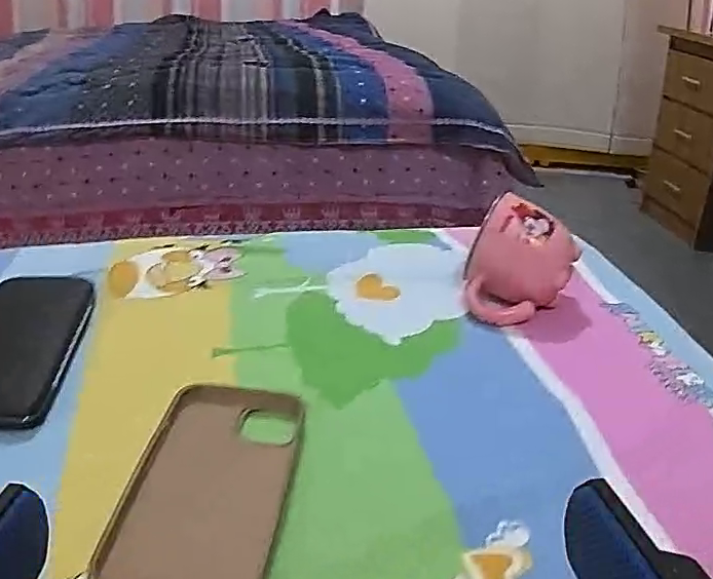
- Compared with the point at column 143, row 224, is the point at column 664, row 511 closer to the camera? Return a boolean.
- True
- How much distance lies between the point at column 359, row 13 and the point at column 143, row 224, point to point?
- 165.4 cm
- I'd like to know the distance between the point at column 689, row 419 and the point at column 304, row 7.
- 291.6 cm
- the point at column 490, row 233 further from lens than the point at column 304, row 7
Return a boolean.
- False
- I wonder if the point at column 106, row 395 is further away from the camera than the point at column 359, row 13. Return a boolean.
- False
